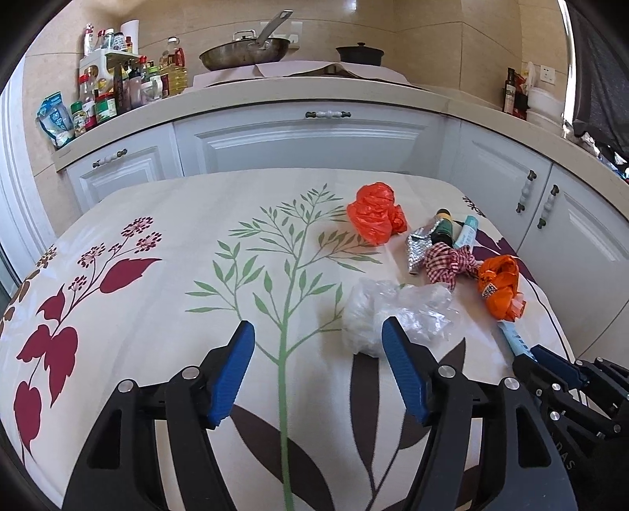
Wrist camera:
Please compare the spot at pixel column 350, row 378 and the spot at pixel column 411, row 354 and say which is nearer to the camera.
the spot at pixel column 411, row 354
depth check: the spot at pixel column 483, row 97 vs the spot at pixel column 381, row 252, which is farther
The spot at pixel column 483, row 97 is further away.
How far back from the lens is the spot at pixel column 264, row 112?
Around 0.490 m.
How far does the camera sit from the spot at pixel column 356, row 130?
I'd say 0.583 m.
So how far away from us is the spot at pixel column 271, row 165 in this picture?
Roughly 0.588 m.
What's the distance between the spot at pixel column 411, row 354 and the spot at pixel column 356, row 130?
Around 0.643 m, point to point.
